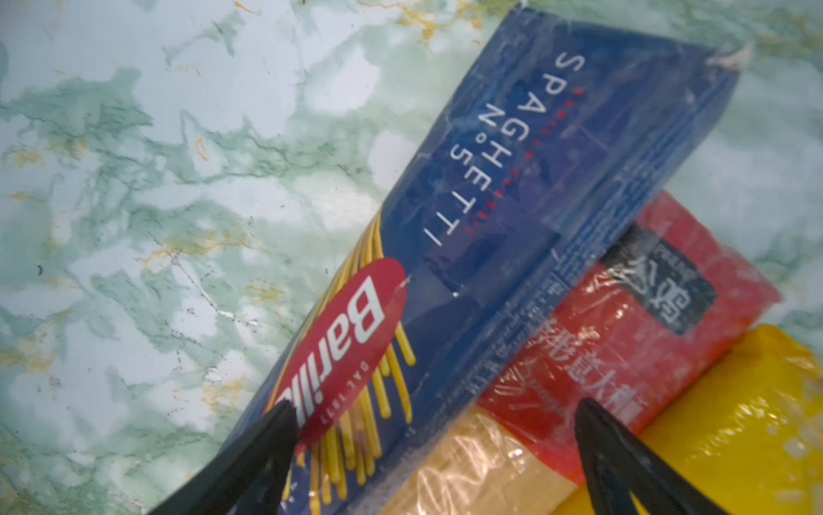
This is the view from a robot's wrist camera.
The gap from the gripper tips to the red-ended bag at (645, 312) is around 0.078 m.
The alignment correction needed for the dark-blue Barilla pack at (512, 201) in the tool frame is 0.024 m to the right and 0.061 m up.
The planar move that aligns the end effector with the yellow-ended bag at (757, 424) is 0.111 m to the right and 0.007 m down.
Counting only the direction the gripper points, the dark-blue Barilla pack at (512, 201) is ahead of the jaw tips by 0.020 m.
